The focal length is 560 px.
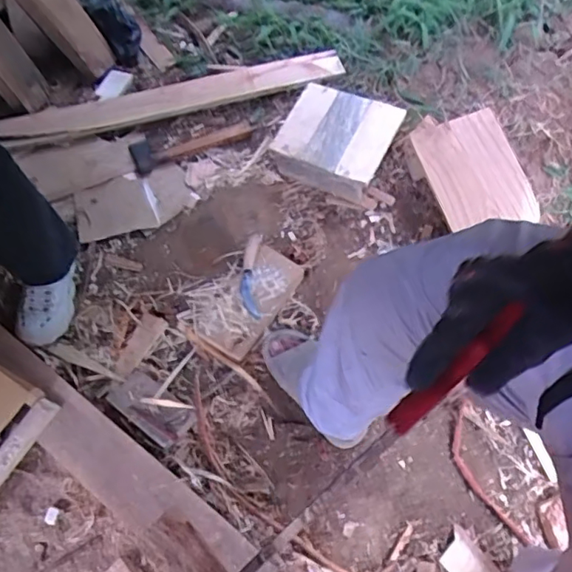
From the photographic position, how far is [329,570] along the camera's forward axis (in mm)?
1080

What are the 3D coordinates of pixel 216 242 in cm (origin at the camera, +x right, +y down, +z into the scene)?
(-17.6, -11.1, 140.8)

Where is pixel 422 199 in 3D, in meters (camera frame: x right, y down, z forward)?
(0.346, -0.219, 1.416)

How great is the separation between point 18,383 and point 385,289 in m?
0.781

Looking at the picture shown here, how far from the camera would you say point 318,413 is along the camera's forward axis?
3.435 feet

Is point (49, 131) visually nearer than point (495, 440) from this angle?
No

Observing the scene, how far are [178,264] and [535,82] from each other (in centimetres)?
101.2

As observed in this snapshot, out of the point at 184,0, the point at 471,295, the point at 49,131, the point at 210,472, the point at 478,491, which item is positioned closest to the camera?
the point at 471,295

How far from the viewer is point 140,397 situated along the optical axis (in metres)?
1.158

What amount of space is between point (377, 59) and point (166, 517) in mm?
1384

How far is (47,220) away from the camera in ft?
4.023

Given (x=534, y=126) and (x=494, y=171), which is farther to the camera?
(x=534, y=126)

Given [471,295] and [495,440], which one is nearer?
[471,295]

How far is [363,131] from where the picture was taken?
1.366 metres

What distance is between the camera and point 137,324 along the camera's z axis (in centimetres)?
129.2

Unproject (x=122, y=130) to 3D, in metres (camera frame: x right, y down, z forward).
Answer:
(-0.461, -0.438, 1.569)

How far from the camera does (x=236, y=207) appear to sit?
1462mm

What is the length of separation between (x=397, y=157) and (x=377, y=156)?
10.0 cm

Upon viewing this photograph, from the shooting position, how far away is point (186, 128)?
156.6 cm

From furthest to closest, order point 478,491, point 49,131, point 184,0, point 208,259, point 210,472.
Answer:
point 184,0 → point 49,131 → point 208,259 → point 478,491 → point 210,472

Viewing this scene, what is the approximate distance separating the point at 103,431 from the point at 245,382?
1.002 feet

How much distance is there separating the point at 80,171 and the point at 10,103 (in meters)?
0.399

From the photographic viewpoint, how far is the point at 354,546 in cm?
112.3
